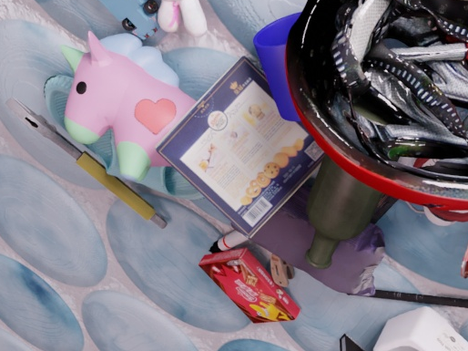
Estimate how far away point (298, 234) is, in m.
0.97
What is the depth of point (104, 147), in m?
1.05
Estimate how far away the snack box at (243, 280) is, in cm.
116.9
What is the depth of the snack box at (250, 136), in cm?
92.6
